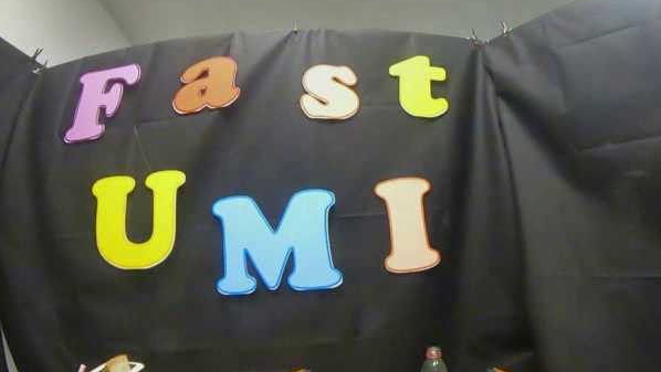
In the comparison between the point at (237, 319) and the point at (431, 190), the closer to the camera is the point at (237, 319).
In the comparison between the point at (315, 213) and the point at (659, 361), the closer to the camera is the point at (659, 361).
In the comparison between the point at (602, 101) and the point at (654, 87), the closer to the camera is the point at (654, 87).
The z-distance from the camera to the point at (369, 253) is 103 cm.
